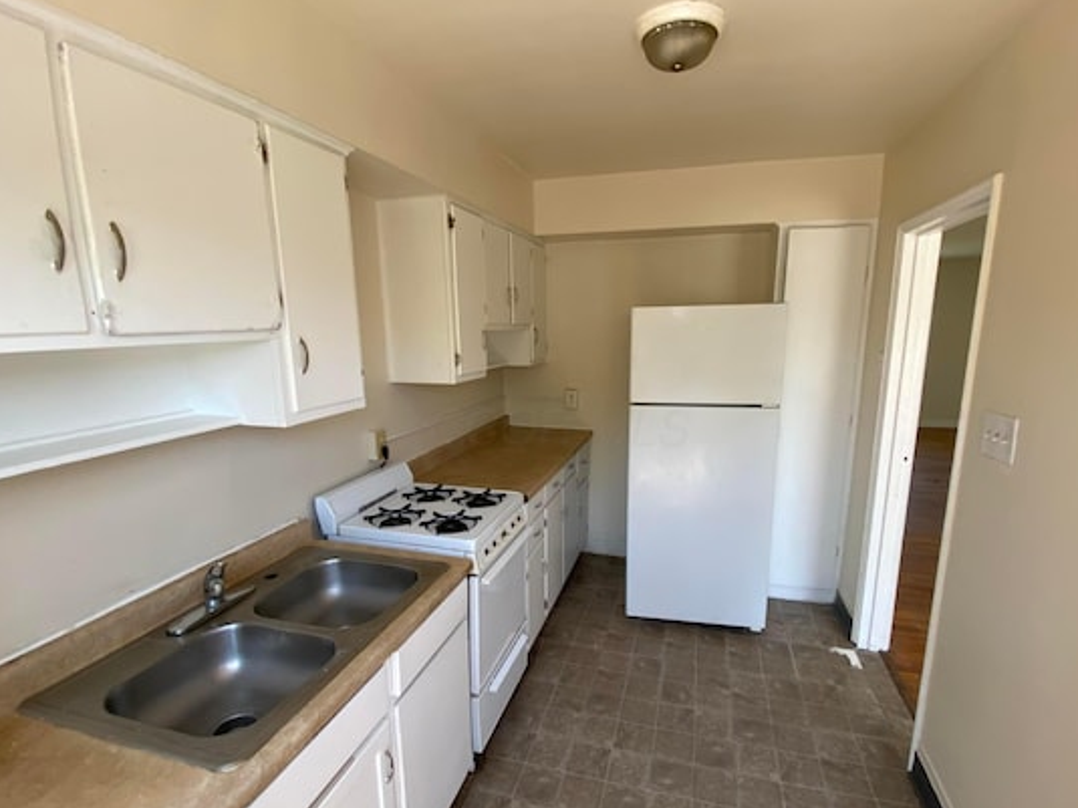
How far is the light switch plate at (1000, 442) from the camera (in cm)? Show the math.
Edges: (1000, 413), (1000, 463)
Real size: about 14.0 cm
Size in the image = 463 - 413 = 50 px
Focal length: about 530 px
Distance from the camera = focal length * real size / size in the image = 530 * 14.0 / 50 = 148.4 cm
